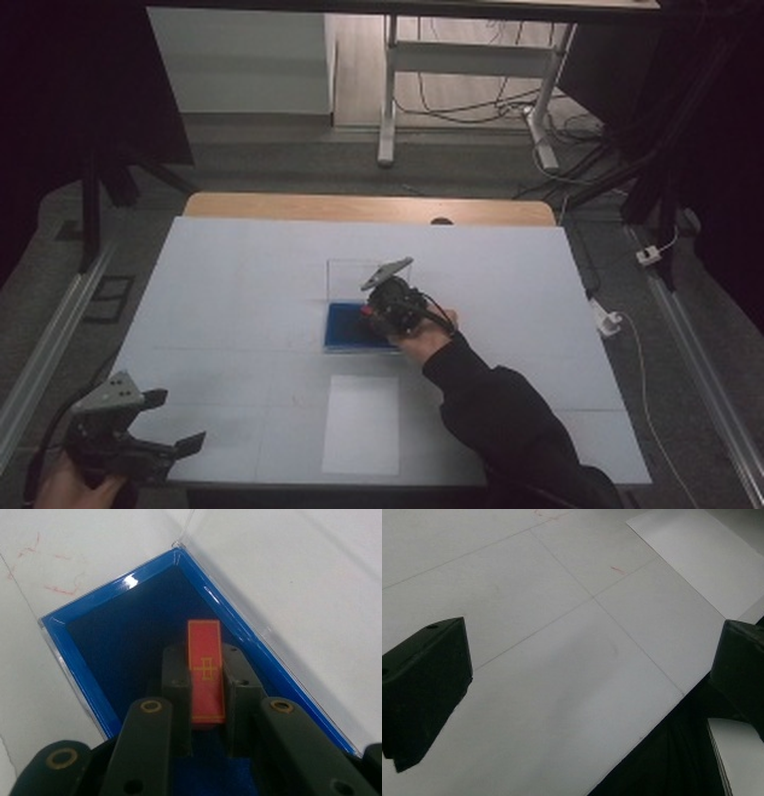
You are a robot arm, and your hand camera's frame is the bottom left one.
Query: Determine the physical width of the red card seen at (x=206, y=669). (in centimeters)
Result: Around 1.1 cm
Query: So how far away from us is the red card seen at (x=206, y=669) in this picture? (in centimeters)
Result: Around 8.8 cm
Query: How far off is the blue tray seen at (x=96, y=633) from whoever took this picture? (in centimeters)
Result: Around 12.6 cm
